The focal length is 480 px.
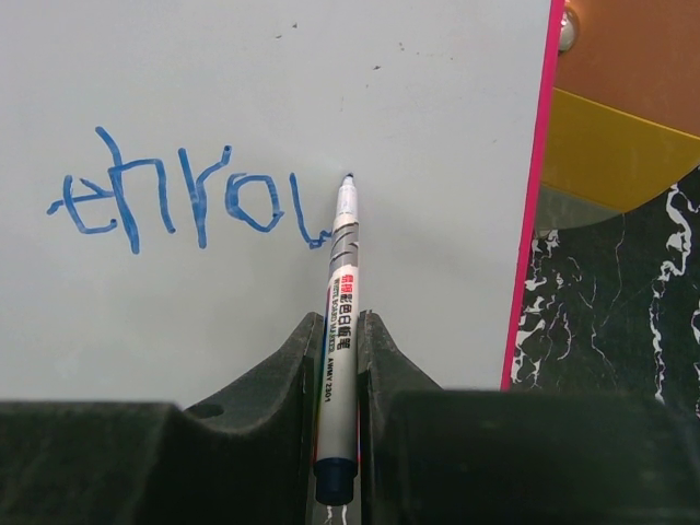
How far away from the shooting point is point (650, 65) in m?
0.21

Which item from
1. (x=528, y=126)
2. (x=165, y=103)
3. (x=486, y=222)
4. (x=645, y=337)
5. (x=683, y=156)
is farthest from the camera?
(x=645, y=337)

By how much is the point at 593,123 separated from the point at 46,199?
0.26 metres

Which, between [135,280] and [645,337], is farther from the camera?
[645,337]

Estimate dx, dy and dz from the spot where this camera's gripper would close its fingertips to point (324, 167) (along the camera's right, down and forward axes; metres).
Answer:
(-0.008, -0.059, 0.049)

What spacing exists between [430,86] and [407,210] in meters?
0.06

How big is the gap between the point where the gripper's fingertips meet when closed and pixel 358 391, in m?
0.04

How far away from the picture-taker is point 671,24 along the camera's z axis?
19.8cm

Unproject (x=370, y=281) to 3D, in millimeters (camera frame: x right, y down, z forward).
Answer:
(10, 10, 237)

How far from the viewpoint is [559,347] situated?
1.246ft

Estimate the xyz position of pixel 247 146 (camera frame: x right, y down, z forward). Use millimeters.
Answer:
(-40, -46, 188)

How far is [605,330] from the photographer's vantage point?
387 millimetres

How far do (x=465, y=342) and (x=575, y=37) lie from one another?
16.5cm

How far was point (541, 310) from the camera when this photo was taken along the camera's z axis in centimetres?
39.0

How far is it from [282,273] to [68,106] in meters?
0.11

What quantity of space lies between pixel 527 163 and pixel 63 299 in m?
0.21

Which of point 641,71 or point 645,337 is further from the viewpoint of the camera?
point 645,337

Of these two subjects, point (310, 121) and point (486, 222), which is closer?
point (310, 121)

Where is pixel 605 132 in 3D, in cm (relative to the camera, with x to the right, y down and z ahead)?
(14.2, -7.2, 25.8)

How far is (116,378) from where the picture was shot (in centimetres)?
24.1

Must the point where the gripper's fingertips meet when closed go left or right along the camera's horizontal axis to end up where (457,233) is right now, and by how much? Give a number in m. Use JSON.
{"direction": "right", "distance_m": 0.055}

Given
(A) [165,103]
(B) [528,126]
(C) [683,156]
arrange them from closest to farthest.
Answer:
(A) [165,103]
(B) [528,126]
(C) [683,156]

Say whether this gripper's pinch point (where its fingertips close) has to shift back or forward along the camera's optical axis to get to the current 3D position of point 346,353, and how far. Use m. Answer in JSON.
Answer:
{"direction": "back", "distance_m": 0.024}

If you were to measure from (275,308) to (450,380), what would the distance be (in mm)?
122

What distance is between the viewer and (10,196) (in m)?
0.18

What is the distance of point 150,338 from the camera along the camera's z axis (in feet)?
0.76

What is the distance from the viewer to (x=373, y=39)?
17.5 centimetres
